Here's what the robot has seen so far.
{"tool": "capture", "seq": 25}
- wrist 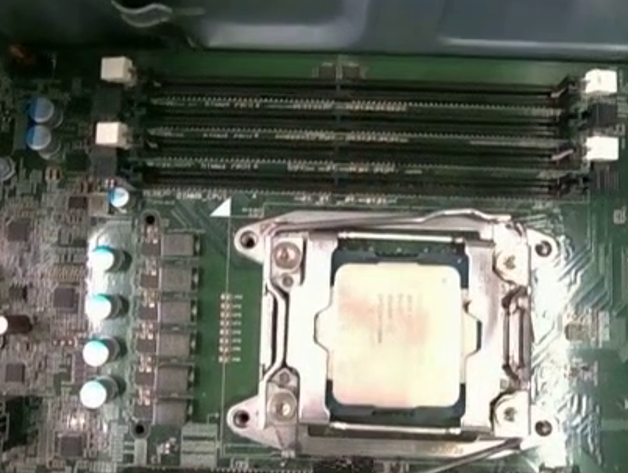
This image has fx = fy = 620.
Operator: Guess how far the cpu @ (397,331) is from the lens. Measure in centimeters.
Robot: 18.8
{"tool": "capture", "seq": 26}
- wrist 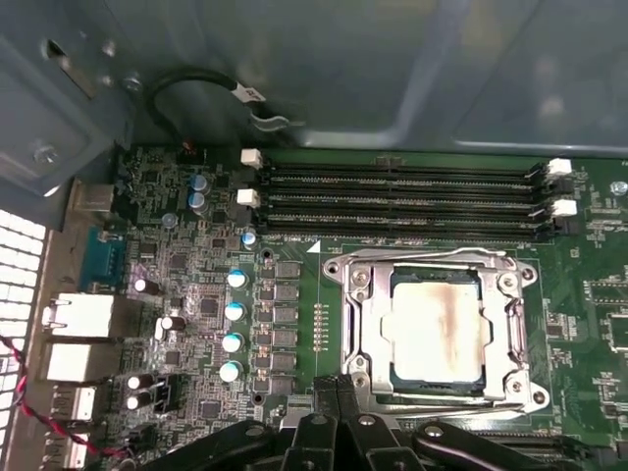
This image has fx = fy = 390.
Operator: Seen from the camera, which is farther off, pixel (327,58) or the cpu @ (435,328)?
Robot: cpu @ (435,328)
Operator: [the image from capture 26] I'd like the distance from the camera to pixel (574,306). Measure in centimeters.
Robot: 18.4
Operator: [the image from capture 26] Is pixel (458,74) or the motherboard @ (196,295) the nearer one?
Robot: pixel (458,74)
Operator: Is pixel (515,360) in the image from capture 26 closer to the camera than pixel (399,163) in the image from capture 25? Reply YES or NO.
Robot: YES
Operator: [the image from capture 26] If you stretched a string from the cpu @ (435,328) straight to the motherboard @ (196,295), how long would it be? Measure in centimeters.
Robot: 11.2
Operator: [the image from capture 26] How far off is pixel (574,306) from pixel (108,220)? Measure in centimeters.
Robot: 22.4
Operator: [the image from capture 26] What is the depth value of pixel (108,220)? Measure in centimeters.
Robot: 18.1
